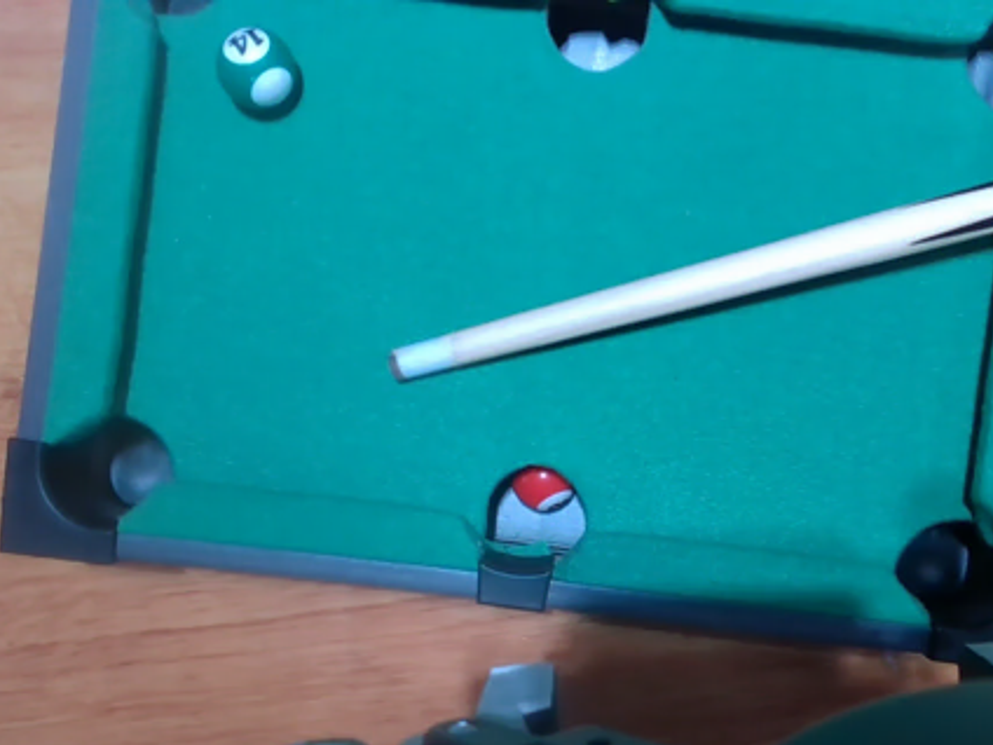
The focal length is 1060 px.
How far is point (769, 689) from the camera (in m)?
0.427
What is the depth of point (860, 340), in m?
0.369
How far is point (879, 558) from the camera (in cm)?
37.0
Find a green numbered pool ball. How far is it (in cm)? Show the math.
Position in the image: (256, 62)
Endpoints: (233, 99), (284, 48)
Size in the image = √((284 - 233)² + (99 - 48)²) = 72 px
Real size ≈ 2.4 cm
Depth = focal length × real size / size in the image = 1060 × 2.4 / 72 = 35.3 cm
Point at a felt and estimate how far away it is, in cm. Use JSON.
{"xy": [481, 183], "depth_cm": 36.8}
